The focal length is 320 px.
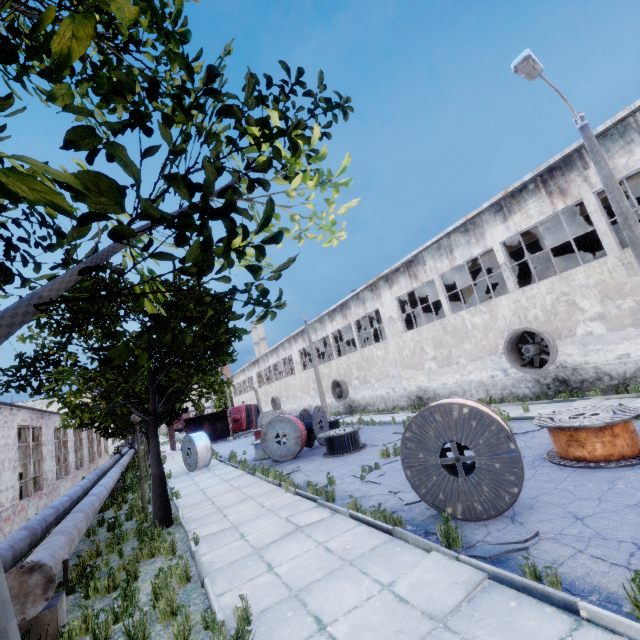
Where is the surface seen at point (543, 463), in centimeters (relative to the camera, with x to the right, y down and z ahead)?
(532, 342, 762)

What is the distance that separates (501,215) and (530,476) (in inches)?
527

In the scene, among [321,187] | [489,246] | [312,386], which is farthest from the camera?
[312,386]

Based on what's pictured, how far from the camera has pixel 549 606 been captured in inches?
139

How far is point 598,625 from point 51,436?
2394 centimetres

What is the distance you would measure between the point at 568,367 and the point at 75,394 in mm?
18336

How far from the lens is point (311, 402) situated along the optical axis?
36.6 m

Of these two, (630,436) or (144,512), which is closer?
(630,436)

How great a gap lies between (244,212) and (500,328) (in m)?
17.5

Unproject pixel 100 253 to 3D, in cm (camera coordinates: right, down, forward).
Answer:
(-156, -47, 228)

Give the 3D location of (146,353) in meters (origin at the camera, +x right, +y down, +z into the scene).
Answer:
(-1.45, 0.28, 2.67)

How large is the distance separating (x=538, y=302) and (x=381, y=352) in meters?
12.0

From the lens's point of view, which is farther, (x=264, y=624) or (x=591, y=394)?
(x=591, y=394)

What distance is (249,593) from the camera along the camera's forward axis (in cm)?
509

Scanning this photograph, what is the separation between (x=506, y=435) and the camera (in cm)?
556

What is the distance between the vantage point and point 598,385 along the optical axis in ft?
43.8

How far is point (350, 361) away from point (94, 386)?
22.1 metres

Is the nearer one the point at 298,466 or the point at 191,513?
the point at 191,513

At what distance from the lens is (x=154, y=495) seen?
9.33 meters

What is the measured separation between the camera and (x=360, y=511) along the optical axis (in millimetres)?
6945

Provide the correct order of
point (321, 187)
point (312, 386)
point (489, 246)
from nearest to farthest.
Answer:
point (321, 187) < point (489, 246) < point (312, 386)

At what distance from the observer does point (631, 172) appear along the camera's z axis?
39.3 ft

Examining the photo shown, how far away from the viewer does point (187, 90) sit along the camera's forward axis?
2.40 metres
